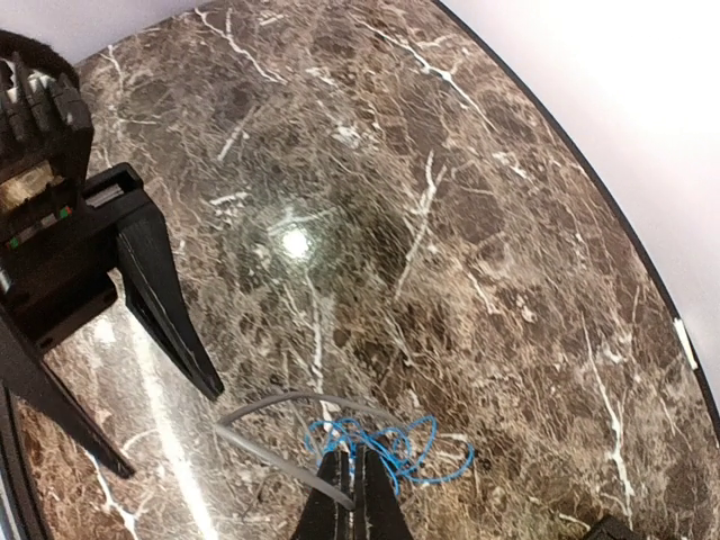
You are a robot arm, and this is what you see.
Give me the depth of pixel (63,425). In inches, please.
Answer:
4.2
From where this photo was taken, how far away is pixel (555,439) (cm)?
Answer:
28.9
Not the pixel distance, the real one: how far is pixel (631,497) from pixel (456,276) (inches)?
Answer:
11.5
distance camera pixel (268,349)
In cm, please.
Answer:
32.2
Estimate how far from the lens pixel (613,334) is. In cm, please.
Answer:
32.0
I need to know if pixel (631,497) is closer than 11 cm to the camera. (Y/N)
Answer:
N
